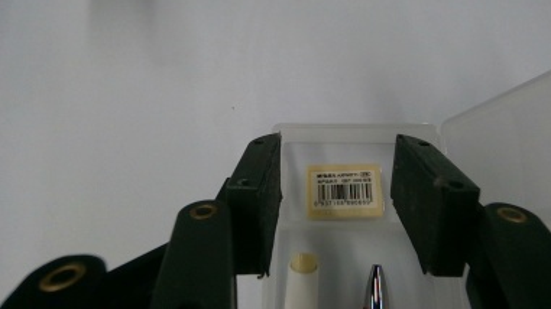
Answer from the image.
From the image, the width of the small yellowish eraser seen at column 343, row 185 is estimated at 2 cm.
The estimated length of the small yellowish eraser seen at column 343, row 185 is 3 cm.
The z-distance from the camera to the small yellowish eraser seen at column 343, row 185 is 13 cm.
